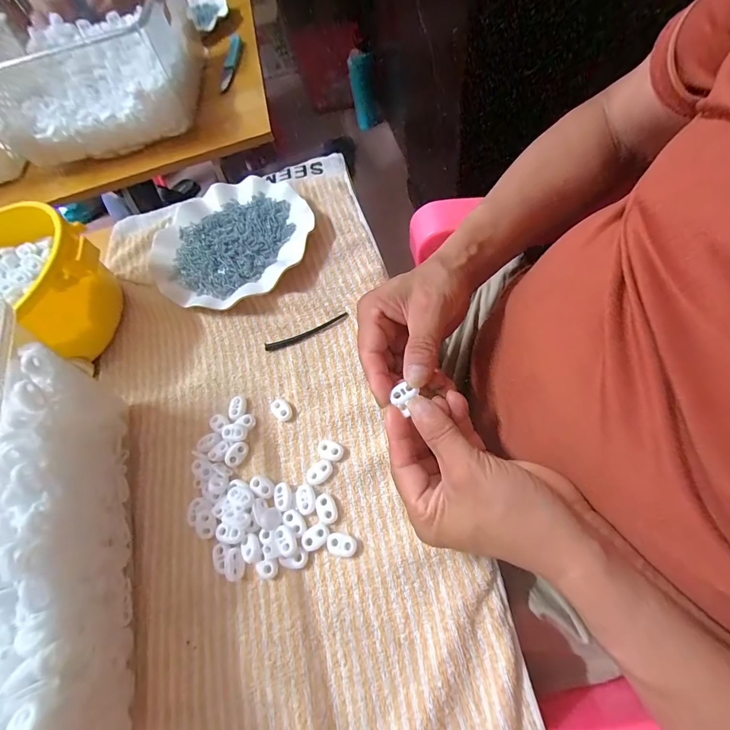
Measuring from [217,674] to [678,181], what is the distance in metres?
0.426

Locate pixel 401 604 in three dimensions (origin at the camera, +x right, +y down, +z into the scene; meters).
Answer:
(0.025, 0.166, 0.254)

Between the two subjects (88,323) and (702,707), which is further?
(88,323)

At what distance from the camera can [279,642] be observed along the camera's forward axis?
0.257m

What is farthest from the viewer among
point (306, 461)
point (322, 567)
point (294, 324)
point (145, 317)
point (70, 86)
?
point (70, 86)

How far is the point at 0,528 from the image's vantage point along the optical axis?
21.8 cm

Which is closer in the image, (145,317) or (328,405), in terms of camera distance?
(328,405)

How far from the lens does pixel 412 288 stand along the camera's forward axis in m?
0.279

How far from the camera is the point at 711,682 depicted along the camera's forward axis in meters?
0.171

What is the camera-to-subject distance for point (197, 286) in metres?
0.393

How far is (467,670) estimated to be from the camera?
231mm

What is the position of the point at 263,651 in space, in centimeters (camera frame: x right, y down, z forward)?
(-7.1, 20.1, 25.7)

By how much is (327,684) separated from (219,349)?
0.290m

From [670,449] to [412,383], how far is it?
0.481 feet

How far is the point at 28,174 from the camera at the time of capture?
597 millimetres

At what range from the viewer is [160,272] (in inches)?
15.86

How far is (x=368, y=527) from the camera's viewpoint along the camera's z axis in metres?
0.279

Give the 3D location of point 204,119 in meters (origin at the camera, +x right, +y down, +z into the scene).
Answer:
(-0.245, -0.374, 0.558)

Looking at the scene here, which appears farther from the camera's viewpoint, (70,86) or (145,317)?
(70,86)

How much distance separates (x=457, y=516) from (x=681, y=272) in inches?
7.27

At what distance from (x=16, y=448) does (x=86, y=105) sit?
57.4cm

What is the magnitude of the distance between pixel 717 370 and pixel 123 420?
0.429 metres

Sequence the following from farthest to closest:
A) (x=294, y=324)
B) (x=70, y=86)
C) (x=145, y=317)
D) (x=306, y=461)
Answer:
1. (x=70, y=86)
2. (x=145, y=317)
3. (x=294, y=324)
4. (x=306, y=461)
